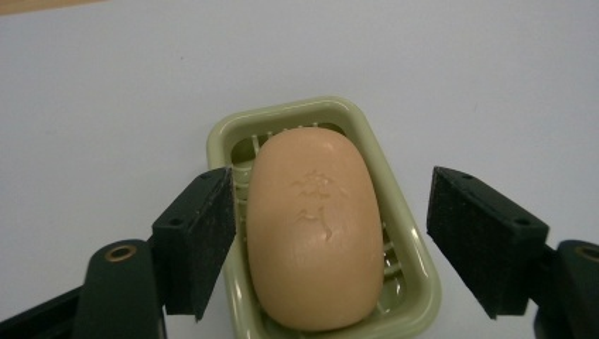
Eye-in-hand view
(1) Depth reading at the pale green soap dish @ column 411, row 233? A rough figure will do. Tell me briefly.
Solution: Its depth is about 5 inches.
(2) Depth reading at the point at column 27, row 188? A rough figure will do. Tell me briefly.
Solution: Its depth is about 7 inches.
(3) Depth reading at the point at column 158, row 243? A rough figure will do. Tell me briefly.
Solution: Its depth is about 3 inches.
(4) Depth reading at the point at column 136, row 48? A rough figure will do. Tell me briefly.
Solution: Its depth is about 9 inches.
(5) Depth reading at the point at column 256, row 55? A rough figure will do. Tell me briefly.
Solution: Its depth is about 9 inches.
(6) Depth reading at the point at column 341, row 19? A rough figure will do. Tell me briefly.
Solution: Its depth is about 10 inches.
(7) camera to the point at column 141, row 204 distance pls
A rough figure will do. Tell me briefly.
Solution: I'd say 7 inches.
